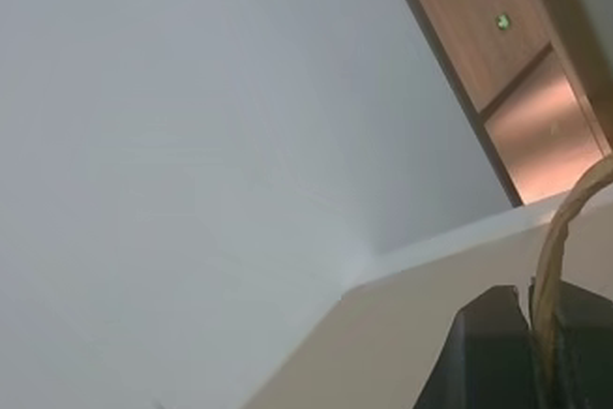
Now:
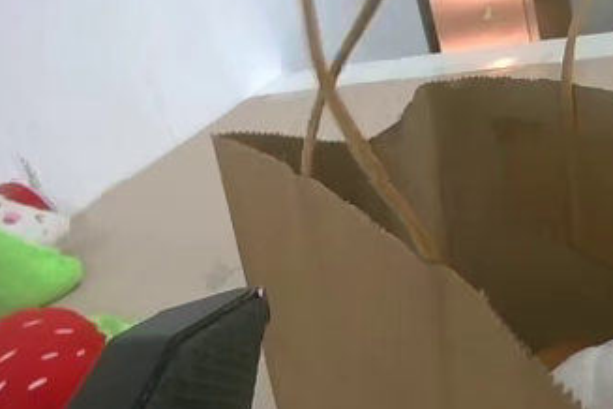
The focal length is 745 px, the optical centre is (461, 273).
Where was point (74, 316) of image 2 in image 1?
out of view
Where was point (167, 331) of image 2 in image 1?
on the gripper
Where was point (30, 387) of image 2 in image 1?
out of view
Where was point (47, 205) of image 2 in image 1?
out of view
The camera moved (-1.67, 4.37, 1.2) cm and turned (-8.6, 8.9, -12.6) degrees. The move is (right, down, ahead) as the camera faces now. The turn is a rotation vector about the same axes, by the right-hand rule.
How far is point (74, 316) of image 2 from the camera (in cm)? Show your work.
Match in image 1: out of view, so can't triangulate
Estimated depth: about 35.3 cm
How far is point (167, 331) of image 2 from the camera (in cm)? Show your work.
Match in image 1: it moves with the camera, so can't triangulate
Estimated depth: about 7.8 cm
